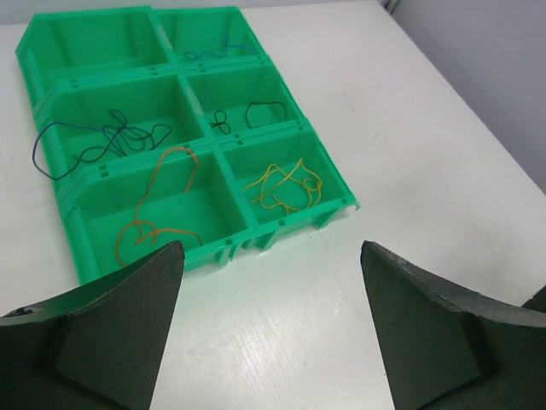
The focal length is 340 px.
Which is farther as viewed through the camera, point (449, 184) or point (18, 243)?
point (449, 184)

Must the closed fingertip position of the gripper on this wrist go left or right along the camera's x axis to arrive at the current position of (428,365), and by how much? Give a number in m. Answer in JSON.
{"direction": "right", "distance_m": 0.041}

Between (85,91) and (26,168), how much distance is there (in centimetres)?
11.8

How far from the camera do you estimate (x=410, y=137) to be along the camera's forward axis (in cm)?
60.8

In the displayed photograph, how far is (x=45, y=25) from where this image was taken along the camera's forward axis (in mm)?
411

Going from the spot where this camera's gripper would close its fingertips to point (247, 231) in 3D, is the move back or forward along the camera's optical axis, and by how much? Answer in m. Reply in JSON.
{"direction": "forward", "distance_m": 0.197}

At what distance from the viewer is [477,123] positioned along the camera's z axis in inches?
26.99

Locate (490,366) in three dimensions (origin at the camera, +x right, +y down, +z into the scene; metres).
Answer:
(0.040, 0.029, 0.062)

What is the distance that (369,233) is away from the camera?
1.595 feet

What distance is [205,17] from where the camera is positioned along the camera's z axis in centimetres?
48.4

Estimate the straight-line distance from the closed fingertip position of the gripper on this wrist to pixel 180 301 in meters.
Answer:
0.262

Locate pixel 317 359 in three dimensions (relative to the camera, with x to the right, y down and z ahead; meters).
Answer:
(0.049, 0.172, 0.386)

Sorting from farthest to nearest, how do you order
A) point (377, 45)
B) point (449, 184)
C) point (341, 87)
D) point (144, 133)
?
1. point (377, 45)
2. point (341, 87)
3. point (449, 184)
4. point (144, 133)

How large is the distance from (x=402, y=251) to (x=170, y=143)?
1.191 ft

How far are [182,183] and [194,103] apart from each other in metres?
0.096

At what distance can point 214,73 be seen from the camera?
0.432 m

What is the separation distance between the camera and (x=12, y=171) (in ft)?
1.274

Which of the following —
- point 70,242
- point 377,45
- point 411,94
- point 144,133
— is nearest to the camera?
point 70,242

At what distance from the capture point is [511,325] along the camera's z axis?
2.25 inches

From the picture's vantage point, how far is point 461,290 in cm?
9.0

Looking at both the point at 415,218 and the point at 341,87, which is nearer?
the point at 415,218

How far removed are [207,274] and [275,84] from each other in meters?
0.285

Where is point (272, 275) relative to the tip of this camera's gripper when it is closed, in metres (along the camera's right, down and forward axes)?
(-0.002, 0.064, 0.268)

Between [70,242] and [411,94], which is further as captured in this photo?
[411,94]

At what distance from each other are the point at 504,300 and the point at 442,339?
52.9 cm

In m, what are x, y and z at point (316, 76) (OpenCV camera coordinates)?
(0.077, -0.246, 0.614)

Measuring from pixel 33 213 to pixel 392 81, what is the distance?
0.647 meters
